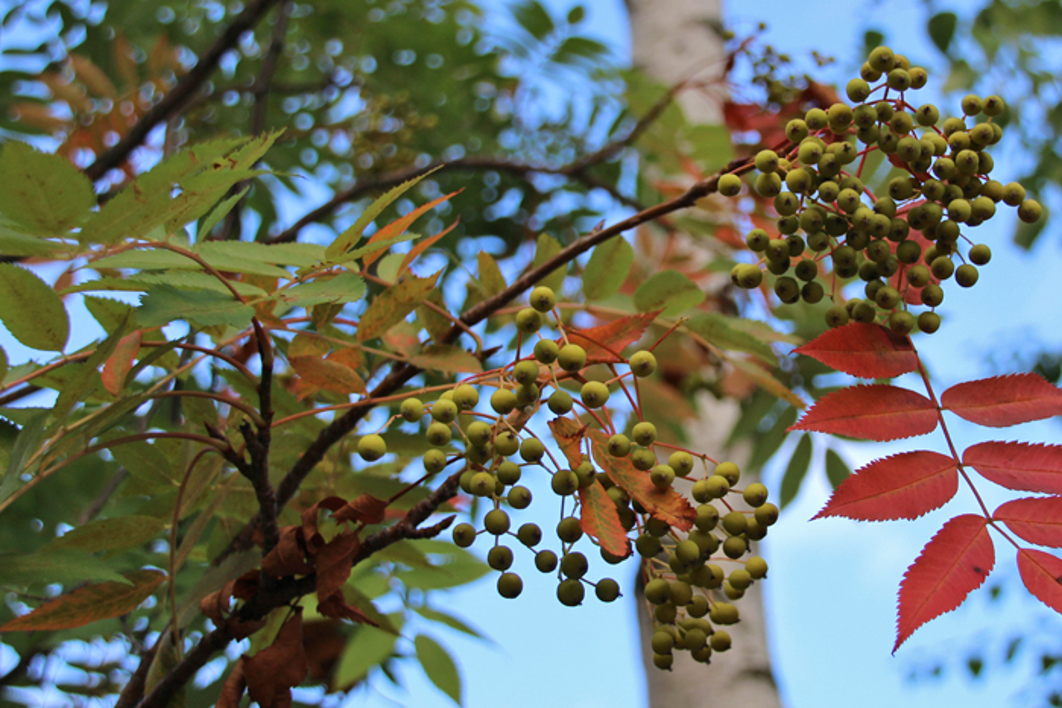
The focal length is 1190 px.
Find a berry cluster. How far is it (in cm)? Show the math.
Pixel: (603, 464)
Edges: (458, 385), (740, 594)
Apparent size = √((740 − 458)² + (594 − 385)²) = 351 px
Real size ≈ 9.4 cm
Distance = focal length × real size / apparent size = 1190 × 9.4 / 351 = 31.9 cm
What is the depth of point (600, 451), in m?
0.32
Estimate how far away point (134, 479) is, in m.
0.36
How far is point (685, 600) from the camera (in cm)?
32.7
